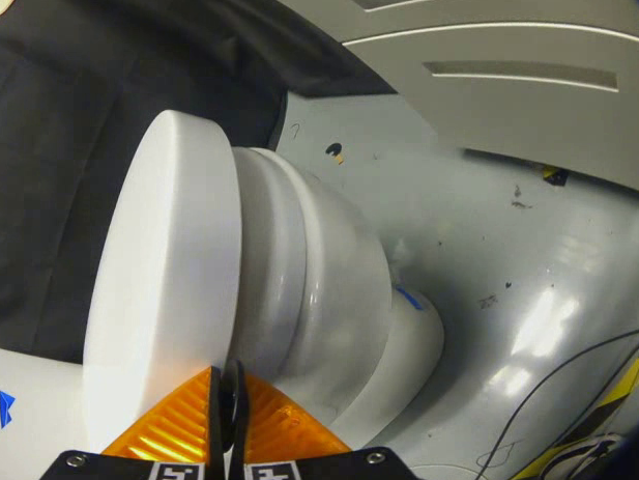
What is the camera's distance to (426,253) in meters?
0.51

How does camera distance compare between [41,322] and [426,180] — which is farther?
[41,322]

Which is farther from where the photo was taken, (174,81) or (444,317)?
(174,81)

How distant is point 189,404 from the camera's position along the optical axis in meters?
0.10

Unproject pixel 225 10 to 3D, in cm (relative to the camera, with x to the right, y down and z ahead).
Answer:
(-23.2, -80.8, 78.8)

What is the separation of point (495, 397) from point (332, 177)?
22.17 inches

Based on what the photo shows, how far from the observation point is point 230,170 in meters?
0.15

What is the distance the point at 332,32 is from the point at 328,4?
0.05m

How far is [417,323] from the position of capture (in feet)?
1.20

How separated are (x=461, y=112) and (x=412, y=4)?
0.594ft

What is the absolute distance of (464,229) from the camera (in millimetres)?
471

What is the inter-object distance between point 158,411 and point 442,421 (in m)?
0.43

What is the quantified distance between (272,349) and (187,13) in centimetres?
111.3

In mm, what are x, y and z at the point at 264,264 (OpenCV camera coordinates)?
(-23, 12, 143)

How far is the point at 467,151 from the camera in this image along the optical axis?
0.49 m

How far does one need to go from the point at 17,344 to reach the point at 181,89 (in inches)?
42.57

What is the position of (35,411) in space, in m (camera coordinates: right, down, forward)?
(-0.313, 0.245, 0.245)

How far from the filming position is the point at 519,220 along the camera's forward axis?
0.41 m

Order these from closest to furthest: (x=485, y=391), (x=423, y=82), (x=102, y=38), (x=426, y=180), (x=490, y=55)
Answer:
(x=490, y=55), (x=423, y=82), (x=485, y=391), (x=426, y=180), (x=102, y=38)

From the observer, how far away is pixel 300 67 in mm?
934

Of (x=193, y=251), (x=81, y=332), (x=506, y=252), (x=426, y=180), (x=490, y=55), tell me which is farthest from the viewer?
(x=81, y=332)

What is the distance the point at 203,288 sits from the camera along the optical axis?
121 millimetres

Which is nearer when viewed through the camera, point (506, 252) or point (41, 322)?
point (506, 252)
